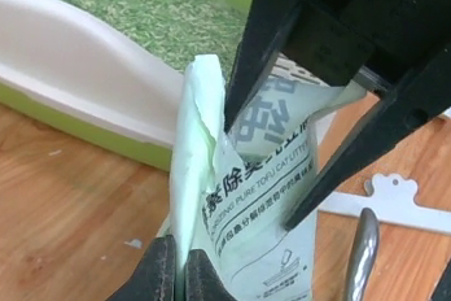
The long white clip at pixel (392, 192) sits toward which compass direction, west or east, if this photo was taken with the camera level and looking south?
West
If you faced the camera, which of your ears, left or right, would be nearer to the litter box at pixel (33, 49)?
Right
